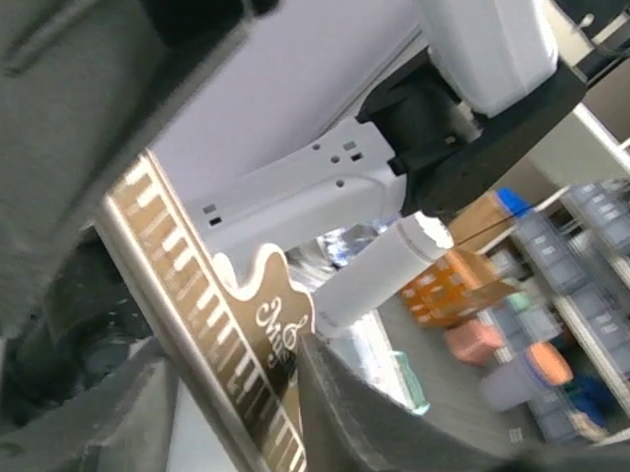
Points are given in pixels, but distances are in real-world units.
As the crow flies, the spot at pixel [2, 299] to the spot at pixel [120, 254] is 0.035 m.
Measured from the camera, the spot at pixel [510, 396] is 3.423 m away.
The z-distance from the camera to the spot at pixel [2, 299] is 0.073 m.
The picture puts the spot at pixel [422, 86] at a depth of 0.408 m.
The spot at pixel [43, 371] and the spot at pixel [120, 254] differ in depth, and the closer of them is the spot at pixel [120, 254].
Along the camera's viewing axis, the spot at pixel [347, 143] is 0.407 m out.
